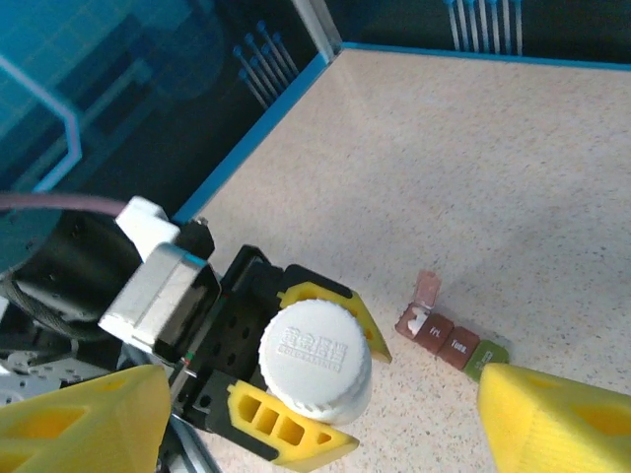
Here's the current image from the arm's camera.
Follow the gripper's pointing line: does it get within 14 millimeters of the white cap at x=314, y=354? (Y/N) N
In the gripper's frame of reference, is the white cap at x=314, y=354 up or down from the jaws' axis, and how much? 28 millimeters down
